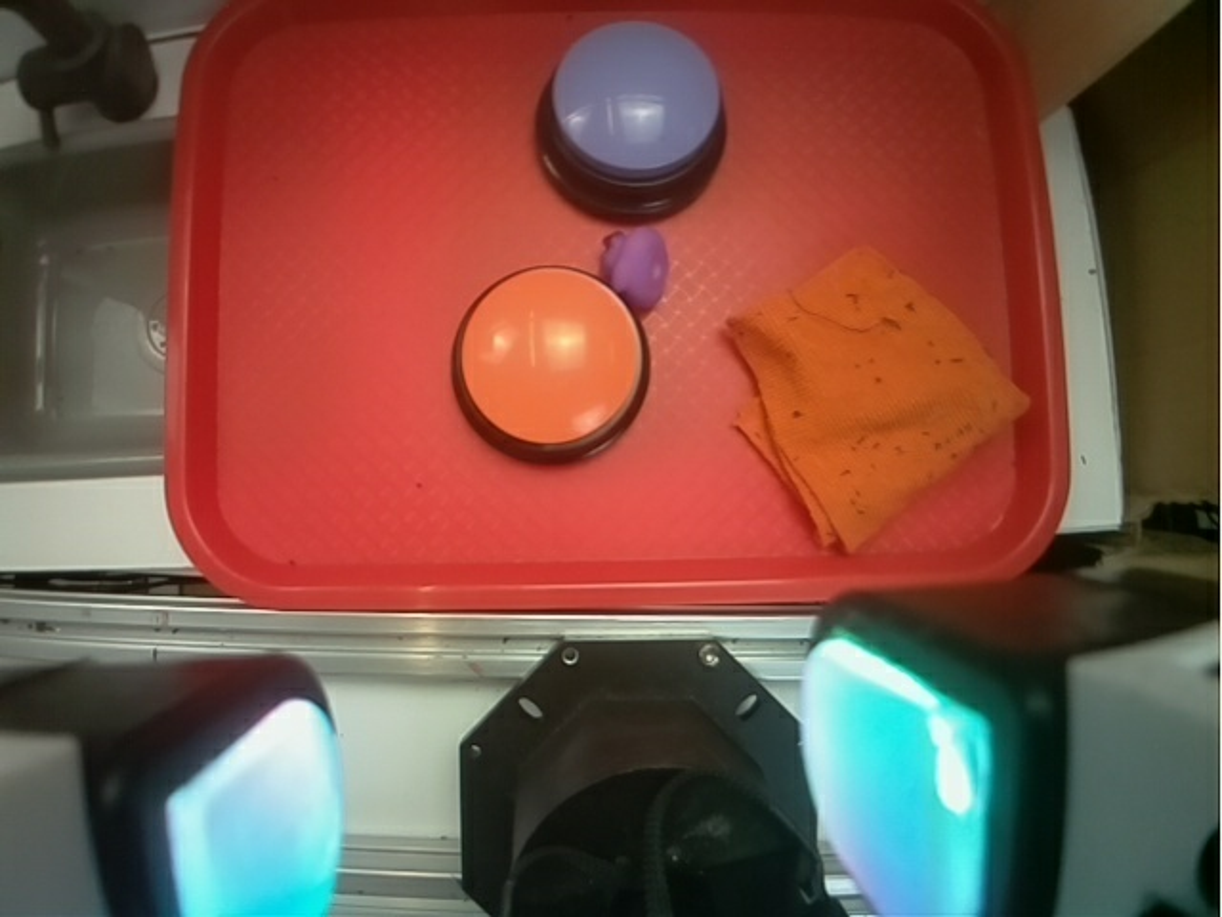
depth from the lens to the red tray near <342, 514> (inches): 11
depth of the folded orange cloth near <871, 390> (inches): 10
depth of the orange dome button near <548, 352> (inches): 10
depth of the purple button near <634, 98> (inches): 10
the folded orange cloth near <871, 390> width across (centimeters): 10
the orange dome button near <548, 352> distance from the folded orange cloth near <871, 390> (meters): 0.13
